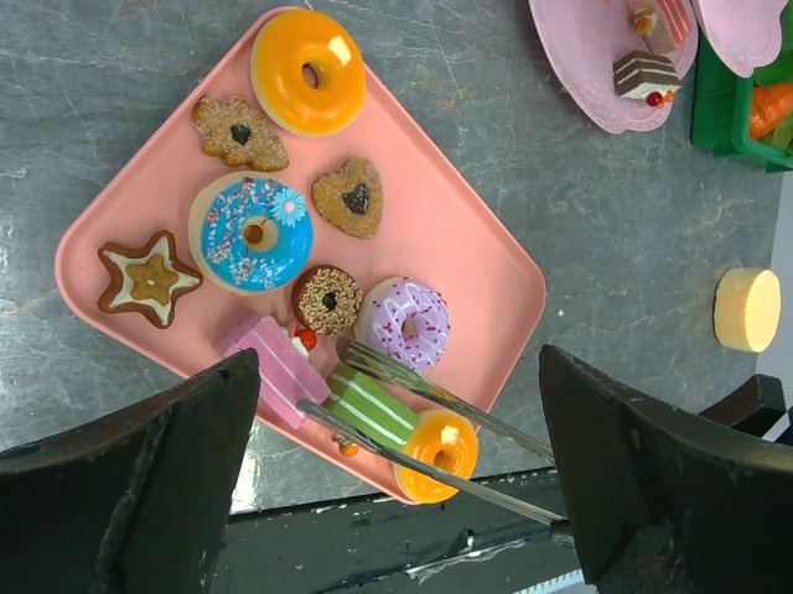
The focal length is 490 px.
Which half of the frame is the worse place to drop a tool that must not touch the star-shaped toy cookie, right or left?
left
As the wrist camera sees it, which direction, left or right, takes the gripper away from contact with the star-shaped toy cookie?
right
